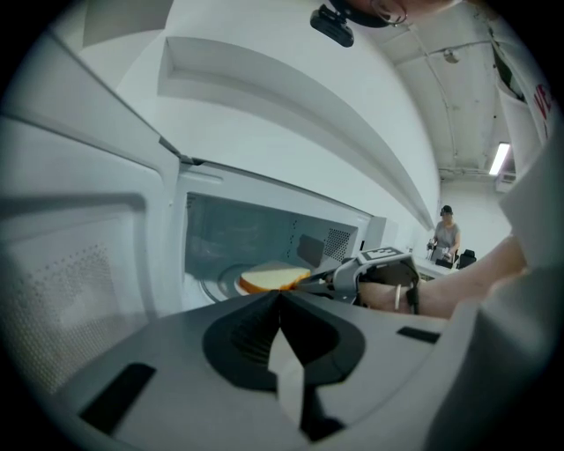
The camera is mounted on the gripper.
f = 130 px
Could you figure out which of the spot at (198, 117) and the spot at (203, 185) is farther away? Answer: The spot at (198, 117)
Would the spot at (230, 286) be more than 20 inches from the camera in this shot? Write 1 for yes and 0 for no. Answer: 0
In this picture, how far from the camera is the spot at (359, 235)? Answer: Approx. 9.6 inches
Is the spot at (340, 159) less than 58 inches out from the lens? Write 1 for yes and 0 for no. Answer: 1
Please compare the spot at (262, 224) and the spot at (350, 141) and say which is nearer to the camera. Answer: The spot at (262, 224)
